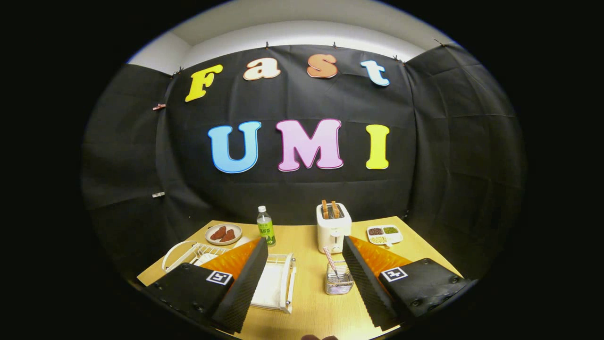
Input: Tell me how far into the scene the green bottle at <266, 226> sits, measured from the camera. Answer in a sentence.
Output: It's roughly 55.6 cm from the lens.
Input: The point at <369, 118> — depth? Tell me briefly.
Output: 78.3 cm from the camera.
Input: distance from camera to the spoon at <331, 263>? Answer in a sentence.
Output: I'd estimate 34.4 cm.
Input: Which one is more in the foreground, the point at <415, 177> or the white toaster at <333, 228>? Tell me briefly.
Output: Closer: the white toaster at <333, 228>
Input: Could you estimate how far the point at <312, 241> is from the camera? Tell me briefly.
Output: Roughly 62.8 cm.
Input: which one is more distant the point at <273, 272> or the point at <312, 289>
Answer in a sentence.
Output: The point at <273, 272> lies farther out.
